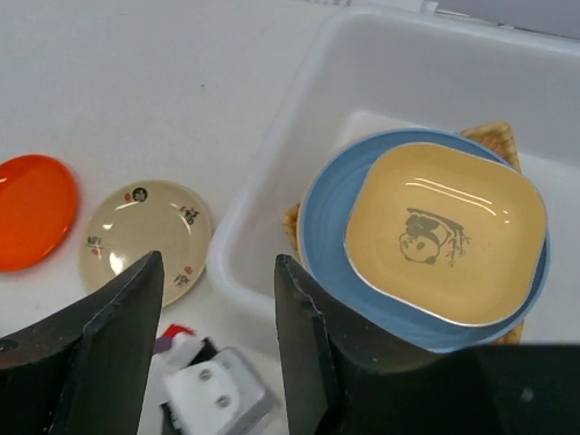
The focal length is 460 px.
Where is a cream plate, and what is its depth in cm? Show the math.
Pixel: (445, 230)
Opposite edges: (420, 309), (472, 156)
Span in the image = √((472 - 420)² + (309 - 156)²) = 162 px
Real span ≈ 13.6 cm
Distance = focal length · real span / span in the image = 460 · 13.6 / 162 = 38.6 cm
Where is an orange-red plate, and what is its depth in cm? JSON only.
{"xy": [20, 209], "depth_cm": 55.4}
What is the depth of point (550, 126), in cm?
42.7
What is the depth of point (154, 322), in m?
0.13
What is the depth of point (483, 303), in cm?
34.8
